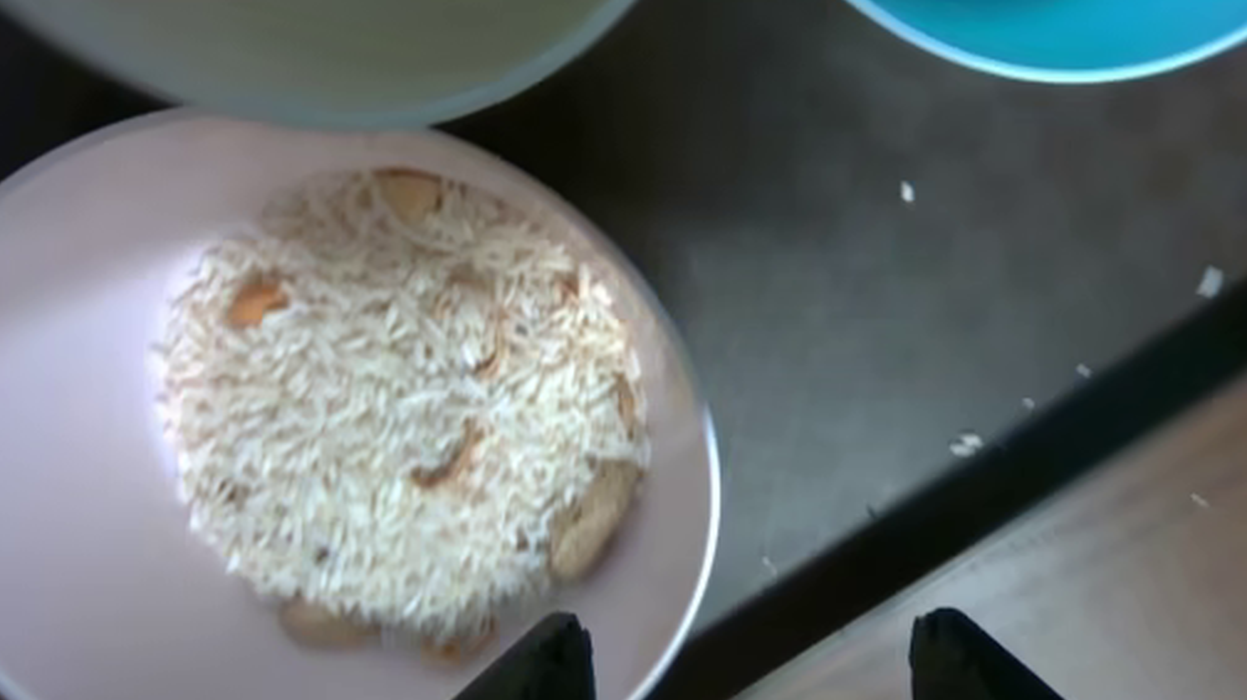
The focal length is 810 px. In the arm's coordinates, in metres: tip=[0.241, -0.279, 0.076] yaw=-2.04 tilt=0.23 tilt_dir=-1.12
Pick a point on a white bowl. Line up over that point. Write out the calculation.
White bowl: pixel (107, 627)
Going straight down, the gripper lands at: (707, 517)
Offset right in the image ~ -0.100 m
Offset up in the image ~ -0.020 m
Image right, in the arm's axes = (cos(yaw), sin(yaw)) = (cos(-2.04), sin(-2.04)) = (-0.452, -0.892)
Image up, in the arm's axes = (-sin(yaw), cos(yaw)) = (0.892, -0.452)
Move = offset right * image right + offset up * image up = -0.100 * (-0.452, -0.892) + (-0.020) * (0.892, -0.452) = (0.027, 0.098) m
Goal = tip + move = (0.241, -0.279) + (0.027, 0.098) = (0.268, -0.181) m
Distance to move = sqrt(0.027**2 + 0.098**2) = 0.102 m
Lined up to begin with (within 0.02 m)? 0.102 >= 0.02, so no
